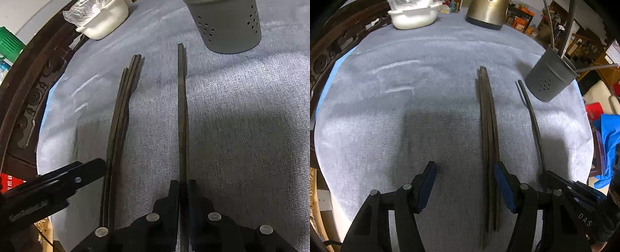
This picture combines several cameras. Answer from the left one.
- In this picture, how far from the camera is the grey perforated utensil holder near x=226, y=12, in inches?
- Roughly 4.5 in
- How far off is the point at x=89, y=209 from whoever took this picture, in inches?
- Roughly 6.8 in
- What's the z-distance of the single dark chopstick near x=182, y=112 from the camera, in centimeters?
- Roughly 15.4 cm
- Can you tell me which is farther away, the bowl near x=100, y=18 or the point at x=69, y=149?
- The bowl near x=100, y=18
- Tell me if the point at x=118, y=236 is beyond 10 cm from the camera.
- No
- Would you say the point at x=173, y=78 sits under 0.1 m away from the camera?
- No
